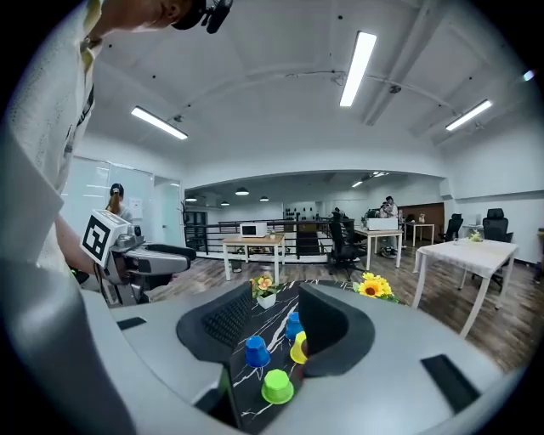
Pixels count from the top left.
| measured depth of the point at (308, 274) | 234.1 centimetres |
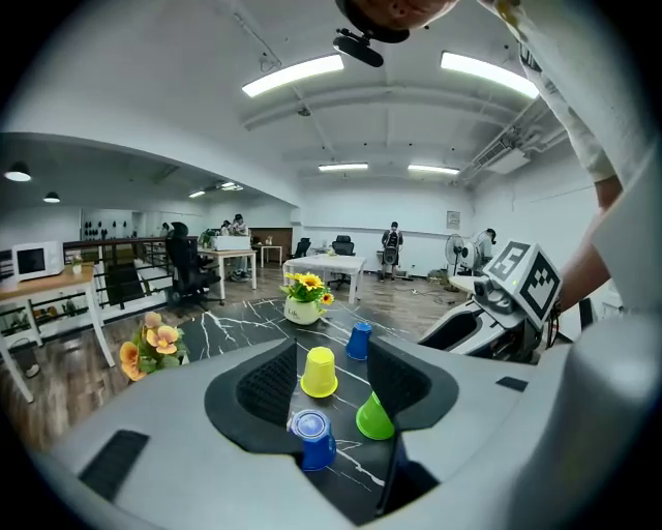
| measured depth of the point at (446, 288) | 360.1 centimetres |
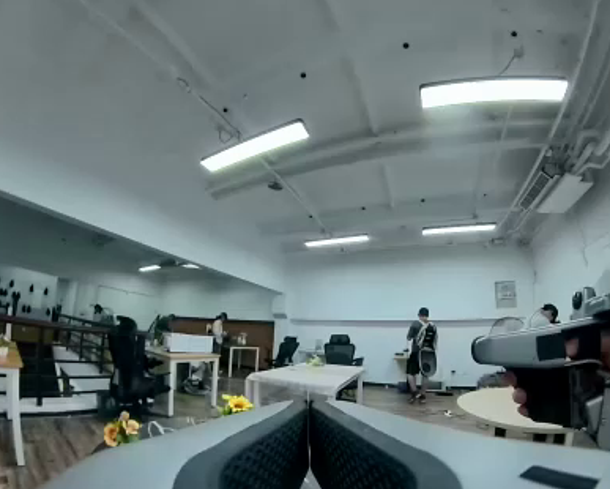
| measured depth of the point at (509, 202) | 363.6 centimetres |
